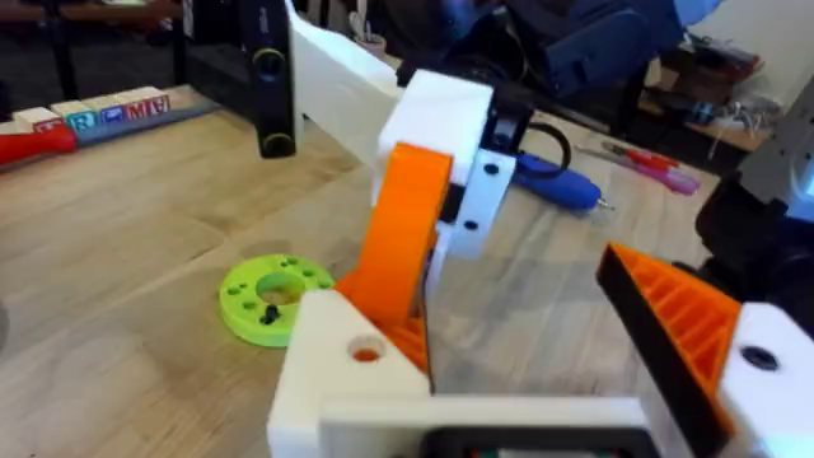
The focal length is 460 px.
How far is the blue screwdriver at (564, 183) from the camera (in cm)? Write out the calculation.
True span ~ 4.7 cm
Opposite edges: (555, 204), (570, 170)
Apparent span = sqrt((570 - 555)**2 + (204 - 170)**2) = 37 px
Distance = focal length * true span / apparent span = 460 * 4.7 / 37 = 58.4 cm
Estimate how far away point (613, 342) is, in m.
0.419
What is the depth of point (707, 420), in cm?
10.4
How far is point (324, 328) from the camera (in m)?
0.115
